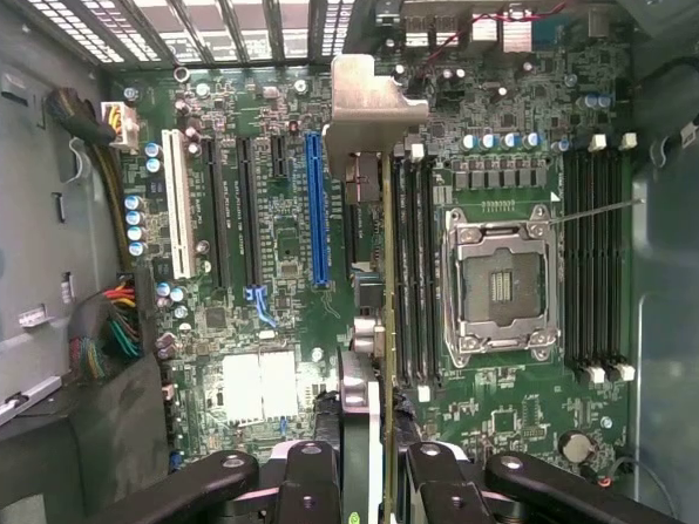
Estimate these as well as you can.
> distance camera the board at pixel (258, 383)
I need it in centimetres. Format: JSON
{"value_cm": 29}
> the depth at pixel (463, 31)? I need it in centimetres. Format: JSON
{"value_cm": 27}
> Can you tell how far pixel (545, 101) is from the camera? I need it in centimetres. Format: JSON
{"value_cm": 30}
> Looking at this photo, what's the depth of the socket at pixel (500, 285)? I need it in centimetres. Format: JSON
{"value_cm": 30}
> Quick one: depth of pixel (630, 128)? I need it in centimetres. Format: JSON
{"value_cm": 30}
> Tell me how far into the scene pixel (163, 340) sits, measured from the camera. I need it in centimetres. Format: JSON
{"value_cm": 28}
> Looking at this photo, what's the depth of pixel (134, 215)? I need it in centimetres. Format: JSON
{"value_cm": 27}
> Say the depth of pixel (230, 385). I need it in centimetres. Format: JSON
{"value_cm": 29}
